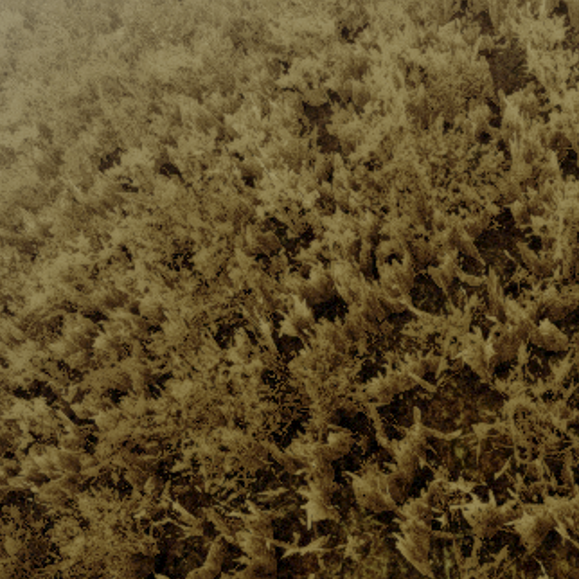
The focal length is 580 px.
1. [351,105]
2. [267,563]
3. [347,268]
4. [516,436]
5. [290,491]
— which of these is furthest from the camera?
[351,105]

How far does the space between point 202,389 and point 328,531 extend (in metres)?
1.03

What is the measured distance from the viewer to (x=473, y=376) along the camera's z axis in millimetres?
3293

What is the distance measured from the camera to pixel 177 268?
4.75m

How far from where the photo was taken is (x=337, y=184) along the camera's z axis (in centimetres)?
415

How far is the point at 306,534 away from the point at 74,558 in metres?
1.20

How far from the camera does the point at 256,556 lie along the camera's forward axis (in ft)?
9.80

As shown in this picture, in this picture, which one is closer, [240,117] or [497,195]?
[497,195]

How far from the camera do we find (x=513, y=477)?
2947mm

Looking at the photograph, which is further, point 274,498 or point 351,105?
point 351,105

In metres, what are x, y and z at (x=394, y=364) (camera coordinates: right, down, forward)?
(0.64, 0.45, 3.53)

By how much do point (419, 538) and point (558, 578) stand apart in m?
0.62

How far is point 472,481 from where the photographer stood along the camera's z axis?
119 inches

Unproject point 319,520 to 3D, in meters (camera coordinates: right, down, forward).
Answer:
(0.16, 1.26, 3.22)

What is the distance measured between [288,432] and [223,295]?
951 millimetres

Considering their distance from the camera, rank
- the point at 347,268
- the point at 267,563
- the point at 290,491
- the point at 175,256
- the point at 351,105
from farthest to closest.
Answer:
1. the point at 175,256
2. the point at 351,105
3. the point at 347,268
4. the point at 290,491
5. the point at 267,563

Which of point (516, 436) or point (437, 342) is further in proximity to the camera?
point (437, 342)

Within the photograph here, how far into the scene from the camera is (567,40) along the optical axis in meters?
4.32

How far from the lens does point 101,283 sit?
4581mm

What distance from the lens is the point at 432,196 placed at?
3570 millimetres

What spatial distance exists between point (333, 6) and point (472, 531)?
4.33 meters

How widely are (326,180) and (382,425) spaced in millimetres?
2062

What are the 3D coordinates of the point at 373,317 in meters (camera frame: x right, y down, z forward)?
(0.53, 0.17, 3.65)
